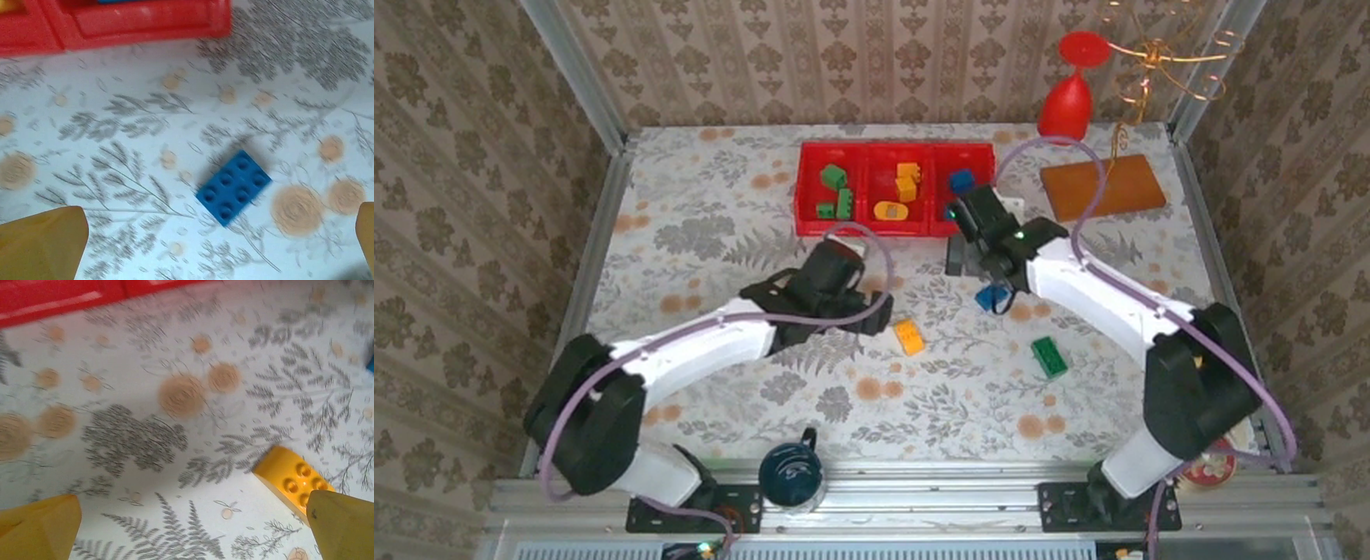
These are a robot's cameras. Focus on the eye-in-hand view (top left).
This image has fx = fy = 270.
Question: Exceeds 0.6 in in width: the blue lego seen at (234, 186)?
A) Yes B) No
Answer: A)

Question: The length of the blue lego seen at (234, 186) is what?
A) 4.0 in B) 8.9 in C) 1.8 in D) 19.5 in
Answer: C)

Question: Depth of the blue lego seen at (234, 186) from the viewer?
A) 4.1 in B) 25.4 in C) 7.6 in D) 13.8 in
Answer: C)

